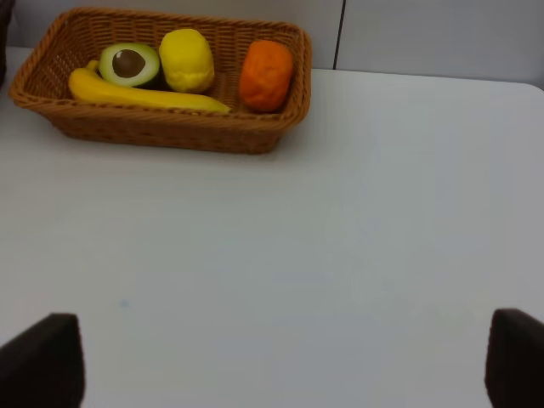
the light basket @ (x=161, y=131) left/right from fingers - left 11.5 cm
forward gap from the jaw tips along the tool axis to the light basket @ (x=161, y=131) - 41.5 cm
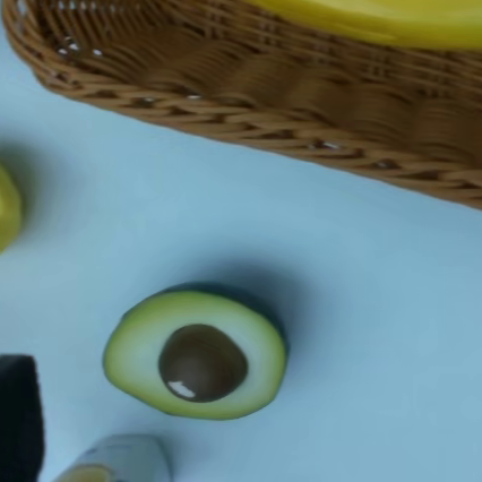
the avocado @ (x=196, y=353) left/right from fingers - left 4.3 cm
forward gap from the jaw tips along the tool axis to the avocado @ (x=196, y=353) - 13.2 cm
